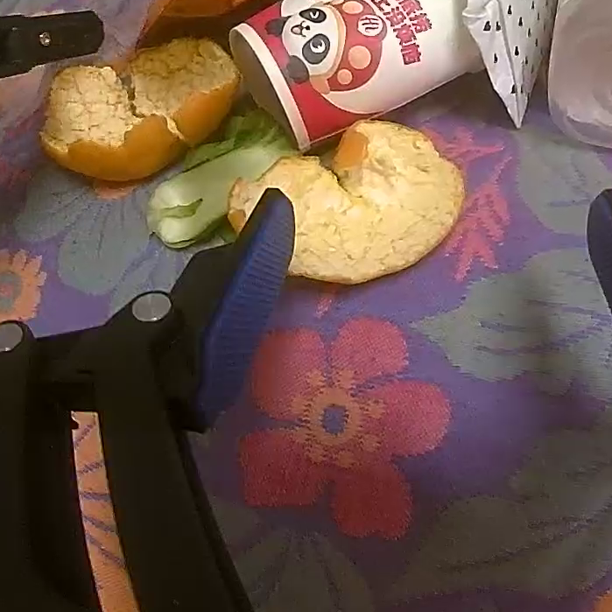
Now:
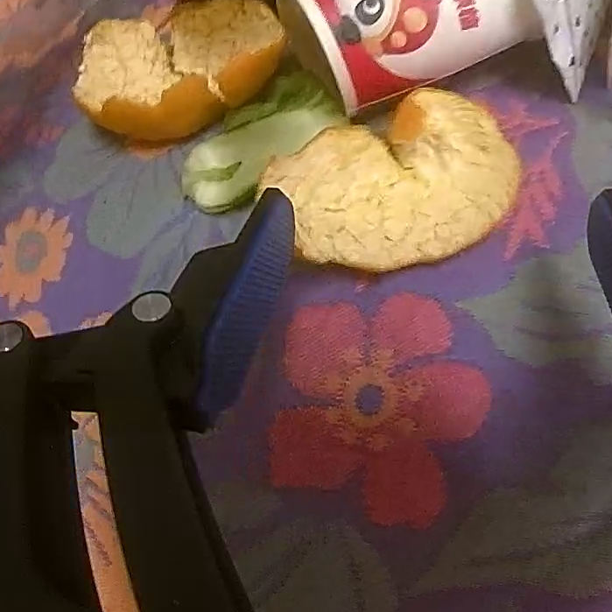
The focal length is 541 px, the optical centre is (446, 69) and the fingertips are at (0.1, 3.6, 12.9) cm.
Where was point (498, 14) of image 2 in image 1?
[439, 48]
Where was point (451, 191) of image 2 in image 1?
[401, 212]
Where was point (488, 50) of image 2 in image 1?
[432, 83]
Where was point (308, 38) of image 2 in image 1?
[259, 79]
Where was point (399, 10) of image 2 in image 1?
[344, 49]
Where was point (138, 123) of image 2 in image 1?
[104, 165]
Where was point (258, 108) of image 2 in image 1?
[215, 146]
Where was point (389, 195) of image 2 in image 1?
[344, 221]
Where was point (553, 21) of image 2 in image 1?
[492, 52]
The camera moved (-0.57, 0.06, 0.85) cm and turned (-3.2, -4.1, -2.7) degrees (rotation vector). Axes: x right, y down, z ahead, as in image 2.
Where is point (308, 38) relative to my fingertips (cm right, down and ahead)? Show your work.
In image 1: (259, 79)
Lens distortion: small
Without the rotation = (259, 79) rotated by (3.2, 4.1, 2.7) degrees = (302, 41)
Shift in x = 302 - 308 = -6 px, too small to triangulate
Depth ≈ 16.8 cm
Right of the camera = (x - centre x) × depth / focal length = (308 - 446) × 16.8 / 541 = -4.3 cm
Down from the camera = (y - centre y) × depth / focal length = (38 - 69) × 16.8 / 541 = -1.0 cm
From the fingertips = (right, down, depth) - fingertips = (-4.3, -1.0, 16.8) - (0.1, 3.6, 12.9) = (-4.4, -4.6, 3.9) cm
Is that point where the fingertips would close? no
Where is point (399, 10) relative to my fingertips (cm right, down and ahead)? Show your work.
In image 1: (344, 49)
Lens distortion: too large to triangulate
Depth ≈ 16.4 cm
Right of the camera = (x - centre x) × depth / focal length = (399 - 446) × 16.4 / 541 = -1.4 cm
Down from the camera = (y - centre y) × depth / focal length = (10 - 69) × 16.4 / 541 = -1.8 cm
From the fingertips = (right, down, depth) - fingertips = (-1.4, -1.8, 16.4) - (0.1, 3.6, 12.9) = (-1.5, -5.4, 3.5) cm
Is that point where the fingertips would close? no
